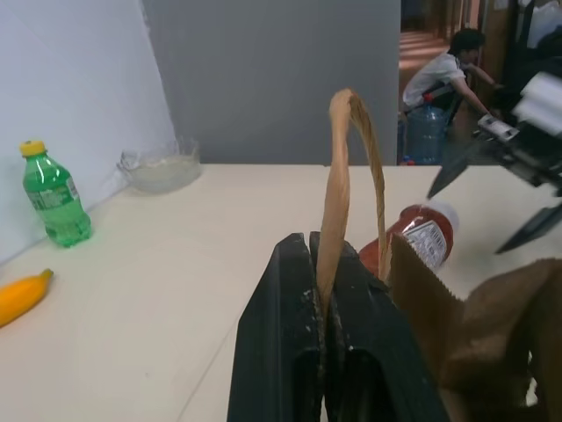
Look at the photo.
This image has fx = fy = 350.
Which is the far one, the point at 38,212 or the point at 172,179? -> point at 172,179
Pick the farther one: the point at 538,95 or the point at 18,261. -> point at 18,261
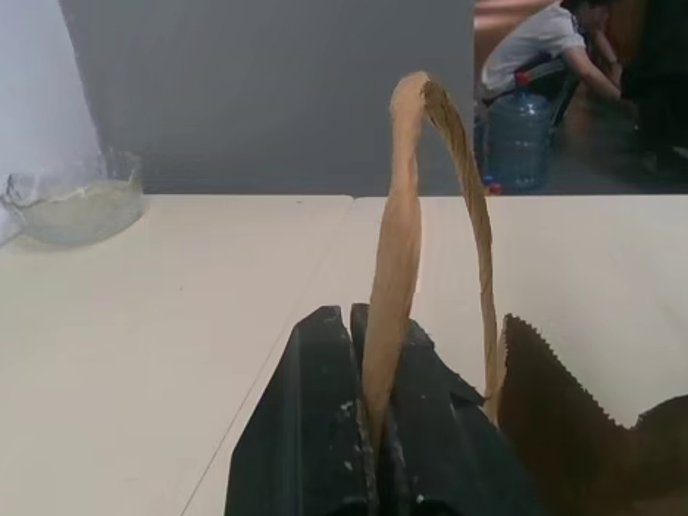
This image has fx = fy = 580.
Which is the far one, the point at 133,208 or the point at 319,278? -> point at 133,208
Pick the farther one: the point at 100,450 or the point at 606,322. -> point at 606,322
